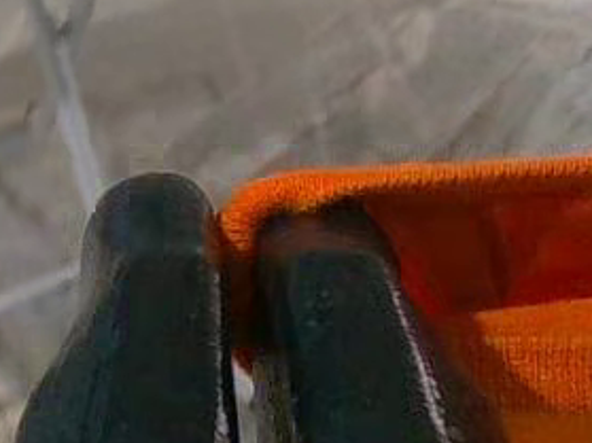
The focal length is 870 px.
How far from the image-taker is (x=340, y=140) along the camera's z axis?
4.313 ft

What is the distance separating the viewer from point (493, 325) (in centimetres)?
10.1

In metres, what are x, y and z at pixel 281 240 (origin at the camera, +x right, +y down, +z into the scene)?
(-0.002, 0.002, 0.085)

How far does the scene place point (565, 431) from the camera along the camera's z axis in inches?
3.91

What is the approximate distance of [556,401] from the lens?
0.322 ft

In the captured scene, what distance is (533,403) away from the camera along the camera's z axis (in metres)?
0.098

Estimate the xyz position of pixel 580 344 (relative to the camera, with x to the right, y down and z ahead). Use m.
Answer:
(0.030, 0.013, 0.097)

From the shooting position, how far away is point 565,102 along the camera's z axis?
1472 millimetres

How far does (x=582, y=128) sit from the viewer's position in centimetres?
142.6

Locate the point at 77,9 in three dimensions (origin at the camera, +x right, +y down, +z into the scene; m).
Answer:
(-0.206, -0.200, 0.783)

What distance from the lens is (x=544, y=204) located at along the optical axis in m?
0.096

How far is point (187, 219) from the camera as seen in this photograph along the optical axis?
8.6 centimetres
